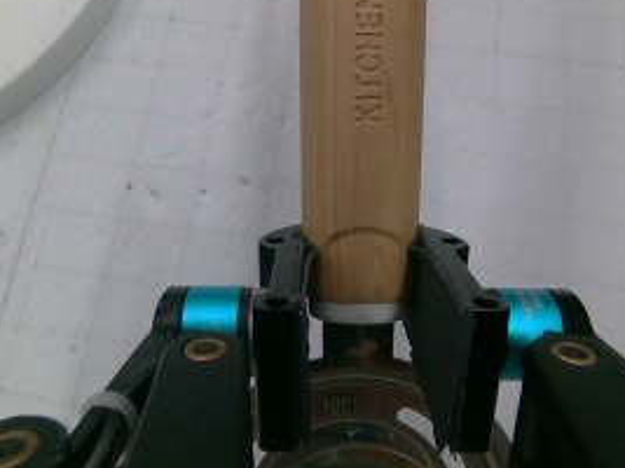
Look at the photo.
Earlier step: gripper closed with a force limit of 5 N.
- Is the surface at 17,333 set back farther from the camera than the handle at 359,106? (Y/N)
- Y
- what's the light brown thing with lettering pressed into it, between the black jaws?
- a wooden utensil handle
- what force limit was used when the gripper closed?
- The gripper closed with a force limit of 5 N.
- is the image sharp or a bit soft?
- It's a bit soft and grainy, though the larger lettering is still readable.
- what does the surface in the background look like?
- white with faint grid lines and a few dark specks
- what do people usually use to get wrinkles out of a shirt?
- an iron
